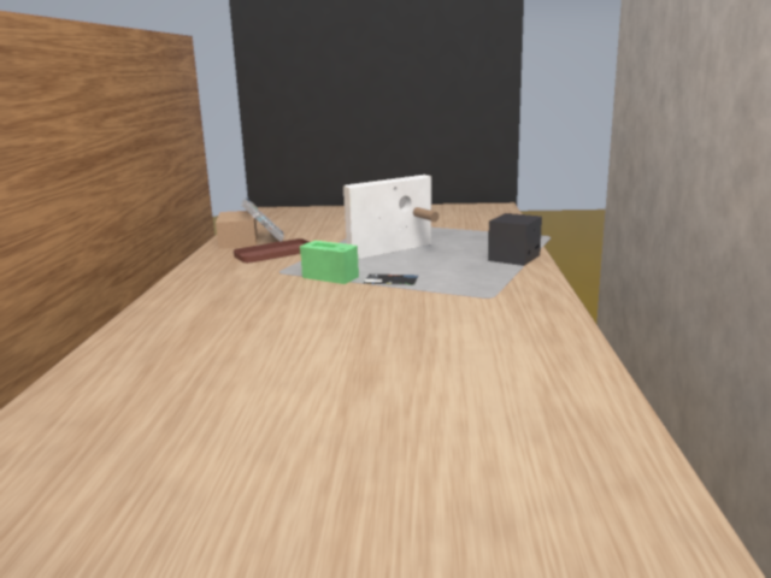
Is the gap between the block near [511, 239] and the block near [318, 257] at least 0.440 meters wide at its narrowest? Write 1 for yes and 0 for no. 0
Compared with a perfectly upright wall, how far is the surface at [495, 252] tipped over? ~0 deg
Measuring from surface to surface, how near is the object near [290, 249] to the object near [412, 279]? ~0.198 meters
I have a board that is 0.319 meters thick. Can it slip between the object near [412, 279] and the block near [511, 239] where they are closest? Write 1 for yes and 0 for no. 0
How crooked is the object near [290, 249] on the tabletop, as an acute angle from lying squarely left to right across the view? ~32 deg
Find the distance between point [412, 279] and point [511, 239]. ~0.197 meters
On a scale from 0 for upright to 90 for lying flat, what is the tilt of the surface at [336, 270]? ~0 deg
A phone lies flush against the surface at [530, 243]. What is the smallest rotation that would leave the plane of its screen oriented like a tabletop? ~89 deg
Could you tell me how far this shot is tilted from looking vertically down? ~72 deg
